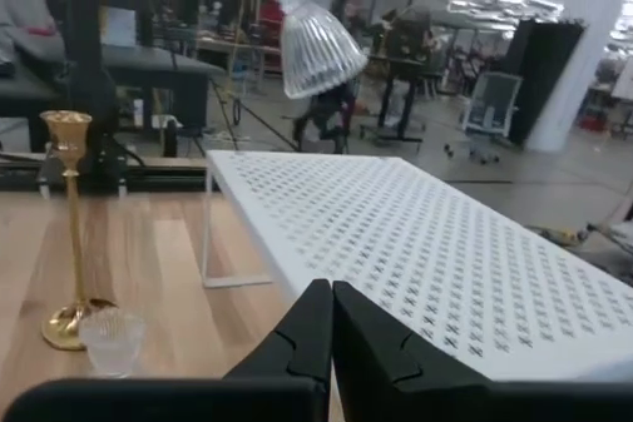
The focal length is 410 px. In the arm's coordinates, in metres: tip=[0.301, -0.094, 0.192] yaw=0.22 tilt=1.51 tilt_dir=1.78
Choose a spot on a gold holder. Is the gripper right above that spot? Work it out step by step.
Gold holder: at (68, 123)
Going straight down, the gripper lands: below the image
Offset right in the image ≈ -0.169 m
Offset up in the image ≈ 0.197 m
Image right, in the arm's axes = (cos(yaw), sin(yaw)) = (cos(0.22), sin(0.22)) = (0.976, 0.218)
Image up, in the arm's axes = (-sin(yaw), cos(yaw)) = (-0.218, 0.976)
Move = offset right × image right + offset up × image up = -0.169 × (0.976, 0.218) + 0.197 × (-0.218, 0.976) = (-0.208, 0.155) m
New position = tip + move = (0.301, -0.094) + (-0.208, 0.155) = (0.093, 0.061) m
Distance to move = √((-0.208)² + 0.155²) = 0.259 m
Lined up (within 0.02 m)? 0.259 ≥ 0.02, so no
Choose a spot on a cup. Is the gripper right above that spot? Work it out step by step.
Cup: at (112, 329)
Going straight down, the gripper lands: below the image
Offset right in the image ≈ -0.107 m
Offset up in the image ≈ 0.112 m
Image right, in the arm's axes = (cos(yaw), sin(yaw)) = (cos(0.22), sin(0.22)) = (0.976, 0.218)
Image up, in the arm's axes = (-sin(yaw), cos(yaw)) = (-0.218, 0.976)
Move = offset right × image right + offset up × image up = -0.107 × (0.976, 0.218) + 0.112 × (-0.218, 0.976) = (-0.129, 0.086) m
New position = tip + move = (0.301, -0.094) + (-0.129, 0.086) = (0.172, -0.008) m
Distance to move = √((-0.129)² + 0.086²) = 0.155 m
Lined up (within 0.02 m)? 0.155 ≥ 0.02, so no
